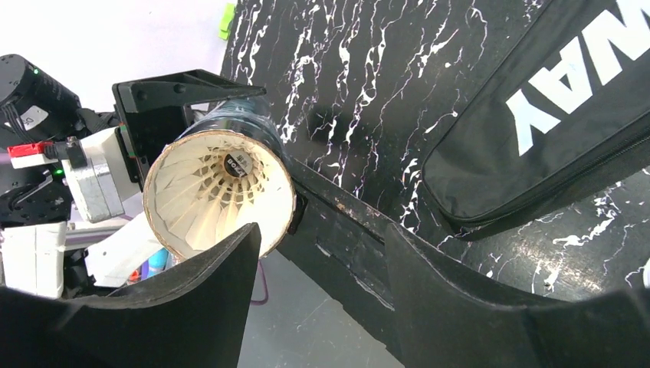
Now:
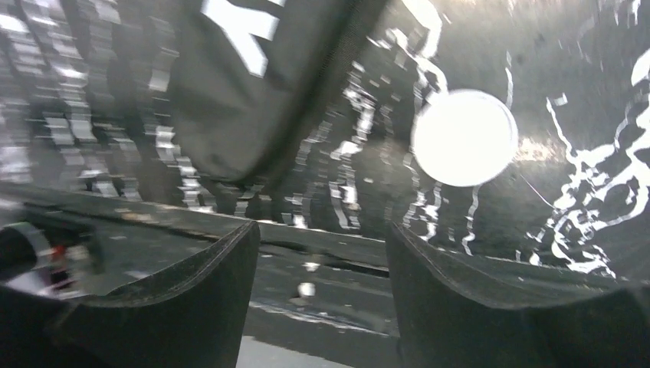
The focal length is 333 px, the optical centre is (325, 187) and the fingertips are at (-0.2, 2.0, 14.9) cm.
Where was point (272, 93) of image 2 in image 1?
[527, 170]
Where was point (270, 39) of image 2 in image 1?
[547, 135]
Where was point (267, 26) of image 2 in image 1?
[551, 126]
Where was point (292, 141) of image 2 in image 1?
[521, 213]
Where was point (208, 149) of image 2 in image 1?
[448, 188]
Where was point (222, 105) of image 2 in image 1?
[478, 162]
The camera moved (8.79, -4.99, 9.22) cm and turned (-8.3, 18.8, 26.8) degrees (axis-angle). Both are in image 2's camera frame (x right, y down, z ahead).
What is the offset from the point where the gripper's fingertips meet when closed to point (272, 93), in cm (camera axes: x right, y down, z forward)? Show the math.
Same point in image 1: (527, 170)
Lens distortion: small
Corrected for the turn = (527, 170) rotated by (8.3, -18.8, -26.8) degrees = (370, 69)
Disparity in x = 370 - 272 = 98 px
Pixels from centre = 370 - 325 = 45 px
Depth = (focal length * move right - pixels from centre * move ahead) / disparity = (333 * 8.79 - 45 * 9.22) / 98 = (2927.07 - 414.9) / 98 = 2512.17 / 98 = 25.6 cm
Right of the camera = (x - centre x) * depth / focal length = (272 - 325) * 25.6 / 333 = -4.1 cm
Down from the camera = (y - centre y) * depth / focal length = (93 - 187) * 25.6 / 333 = -7.2 cm
Offset = (right, down, depth) - fingertips = (-4.1, -7.2, 25.6) - (-0.2, 2.0, 14.9) = (-3.9, -9.2, 10.7) cm
Between the fingers? no
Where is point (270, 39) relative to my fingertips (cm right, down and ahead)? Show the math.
Same point in image 1: (547, 135)
Lens distortion: small
Corrected for the turn = (547, 135) rotated by (8.3, -18.8, -26.8) degrees = (372, 31)
Disparity in x = 372 - 270 = 102 px
Pixels from centre = 372 - 325 = 47 px
Depth = (focal length * move right - pixels from centre * move ahead) / disparity = (333 * 8.79 - 47 * 9.22) / 102 = (2927.07 - 433.34) / 102 = 2493.73 / 102 = 24.4 cm
Right of the camera = (x - centre x) * depth / focal length = (270 - 325) * 24.4 / 333 = -4.0 cm
Down from the camera = (y - centre y) * depth / focal length = (39 - 187) * 24.4 / 333 = -10.8 cm
Offset = (right, down, depth) - fingertips = (-4.0, -10.8, 24.4) - (-0.2, 2.0, 14.9) = (-3.8, -12.8, 9.5) cm
Between the fingers? no
